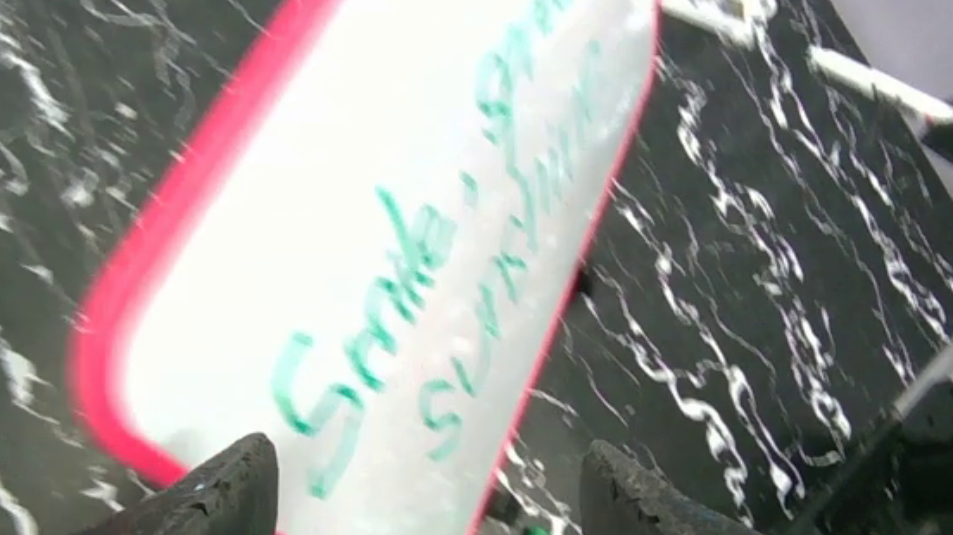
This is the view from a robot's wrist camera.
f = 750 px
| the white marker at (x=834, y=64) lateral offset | 19 centimetres right |
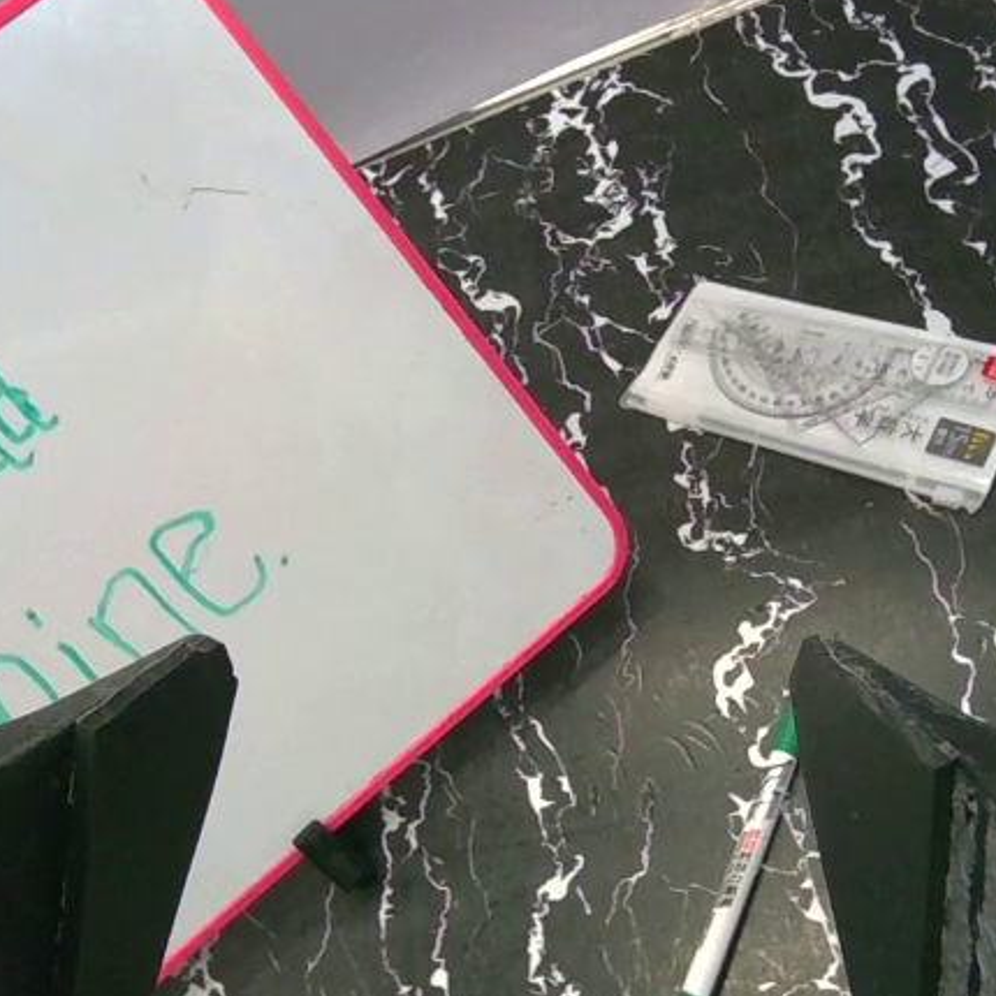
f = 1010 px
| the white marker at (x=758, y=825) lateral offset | 8 centimetres right |
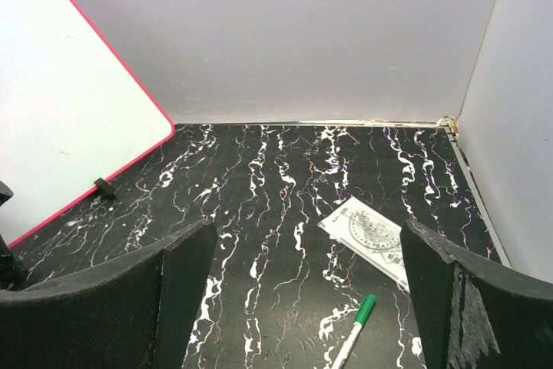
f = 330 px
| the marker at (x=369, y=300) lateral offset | 7 centimetres right |
